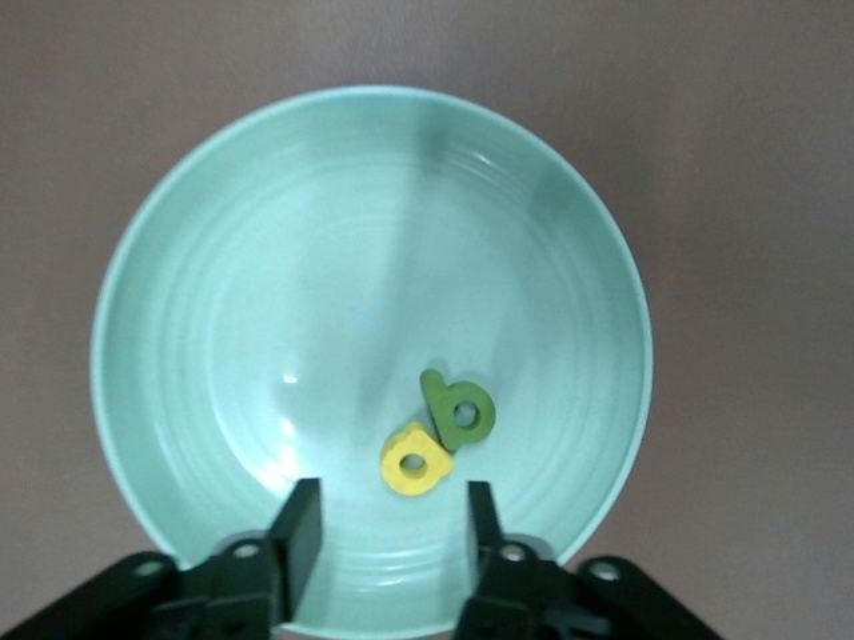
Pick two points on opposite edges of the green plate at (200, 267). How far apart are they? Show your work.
True size ≈ 19.7 cm
Edges: (137, 215), (610, 504)
Size in pixels = √((610 - 137)² + (504 - 215)²) = 554 px
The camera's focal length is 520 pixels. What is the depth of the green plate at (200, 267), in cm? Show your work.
Distance from the camera = focal length · true size / size in pixels = 520 · 19.7 / 554 = 18.5 cm
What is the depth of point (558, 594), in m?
0.108
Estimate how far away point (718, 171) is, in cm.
22.0
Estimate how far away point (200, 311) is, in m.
0.192
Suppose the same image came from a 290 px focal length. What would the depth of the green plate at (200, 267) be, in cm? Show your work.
Distance from the camera = focal length · true size / size in pixels = 290 · 19.7 / 554 = 10.3 cm
